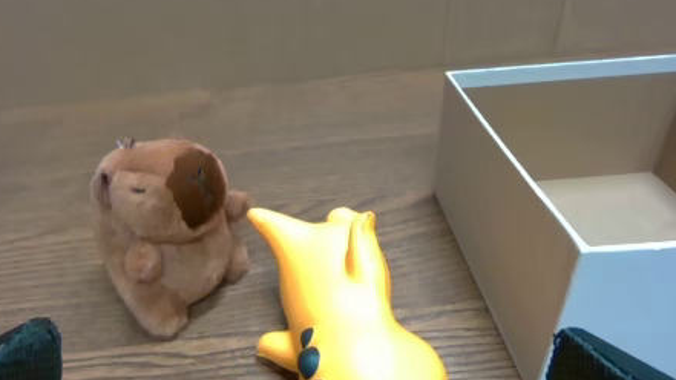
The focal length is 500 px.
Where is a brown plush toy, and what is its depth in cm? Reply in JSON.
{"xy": [170, 210], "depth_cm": 25.9}
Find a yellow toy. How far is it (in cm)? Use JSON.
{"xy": [371, 368], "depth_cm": 20.1}
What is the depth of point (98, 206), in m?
0.272
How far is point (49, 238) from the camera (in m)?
0.382
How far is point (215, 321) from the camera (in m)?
0.307
